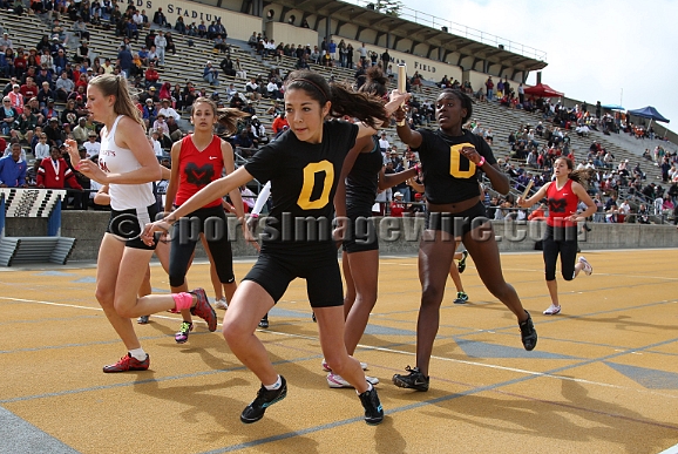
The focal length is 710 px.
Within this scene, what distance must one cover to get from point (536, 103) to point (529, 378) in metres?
46.5

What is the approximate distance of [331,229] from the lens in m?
4.09

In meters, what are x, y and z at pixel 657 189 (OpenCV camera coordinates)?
(18.36, -2.16, 40.66)

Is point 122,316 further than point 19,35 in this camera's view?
No

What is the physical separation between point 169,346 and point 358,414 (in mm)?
2608

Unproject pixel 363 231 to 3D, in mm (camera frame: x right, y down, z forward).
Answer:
(179, 35, 5252)

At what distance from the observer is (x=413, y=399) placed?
4.77 meters

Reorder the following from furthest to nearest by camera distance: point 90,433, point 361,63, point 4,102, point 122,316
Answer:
1. point 361,63
2. point 4,102
3. point 122,316
4. point 90,433

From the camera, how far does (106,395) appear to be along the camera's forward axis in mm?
4641

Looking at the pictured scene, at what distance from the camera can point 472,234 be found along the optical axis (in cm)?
532

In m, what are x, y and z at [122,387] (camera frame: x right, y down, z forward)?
(-1.49, 1.11, 4.88)

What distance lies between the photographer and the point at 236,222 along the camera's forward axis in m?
17.4

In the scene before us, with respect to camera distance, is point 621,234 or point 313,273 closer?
point 313,273

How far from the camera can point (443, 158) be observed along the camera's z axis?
529cm

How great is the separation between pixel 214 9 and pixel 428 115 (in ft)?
37.8

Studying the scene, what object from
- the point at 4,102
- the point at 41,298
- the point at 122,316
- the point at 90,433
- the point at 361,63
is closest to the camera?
the point at 90,433

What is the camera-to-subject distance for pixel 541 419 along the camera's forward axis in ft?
14.3

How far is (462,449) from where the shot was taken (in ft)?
12.4

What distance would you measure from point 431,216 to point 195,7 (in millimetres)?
30983

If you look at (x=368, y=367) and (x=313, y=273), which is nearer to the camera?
(x=313, y=273)

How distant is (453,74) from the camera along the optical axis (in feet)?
158

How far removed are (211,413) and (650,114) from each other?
197 feet

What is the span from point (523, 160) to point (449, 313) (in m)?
27.7
